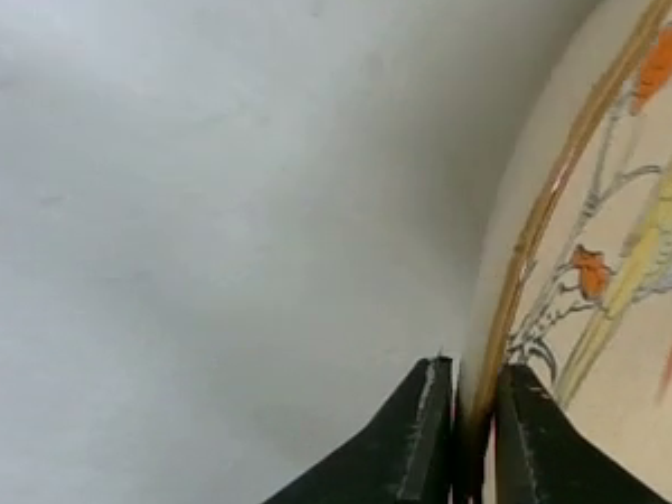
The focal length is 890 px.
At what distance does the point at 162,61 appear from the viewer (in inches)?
6.72

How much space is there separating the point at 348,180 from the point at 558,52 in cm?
5.8

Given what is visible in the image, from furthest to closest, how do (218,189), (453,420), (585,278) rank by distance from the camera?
1. (218,189)
2. (585,278)
3. (453,420)

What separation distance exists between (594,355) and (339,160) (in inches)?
2.71

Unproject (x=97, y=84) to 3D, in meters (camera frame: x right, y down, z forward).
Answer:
(-0.043, -0.031, 0.168)

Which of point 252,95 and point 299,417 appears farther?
point 299,417

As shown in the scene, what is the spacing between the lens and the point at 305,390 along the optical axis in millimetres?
224

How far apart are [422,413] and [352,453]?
0.054 ft

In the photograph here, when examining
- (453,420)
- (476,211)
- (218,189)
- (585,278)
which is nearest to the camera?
(453,420)

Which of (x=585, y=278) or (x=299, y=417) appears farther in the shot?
(x=299, y=417)

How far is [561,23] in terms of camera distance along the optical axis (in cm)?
19.8

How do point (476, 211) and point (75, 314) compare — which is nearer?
point (75, 314)

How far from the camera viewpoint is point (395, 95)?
0.192 meters

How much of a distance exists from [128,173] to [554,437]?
107mm

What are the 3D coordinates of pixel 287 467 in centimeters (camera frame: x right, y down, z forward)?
(-1.2, 5.6, 23.4)

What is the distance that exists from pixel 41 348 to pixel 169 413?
0.114ft

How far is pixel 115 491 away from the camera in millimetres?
217

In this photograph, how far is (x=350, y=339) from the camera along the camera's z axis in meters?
0.221

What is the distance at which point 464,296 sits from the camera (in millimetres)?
228

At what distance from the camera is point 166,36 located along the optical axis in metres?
0.169

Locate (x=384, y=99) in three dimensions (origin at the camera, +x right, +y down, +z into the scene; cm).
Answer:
(1.1, -3.3, 19.2)

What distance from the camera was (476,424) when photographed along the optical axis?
127 mm

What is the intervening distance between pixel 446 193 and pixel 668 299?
58 millimetres
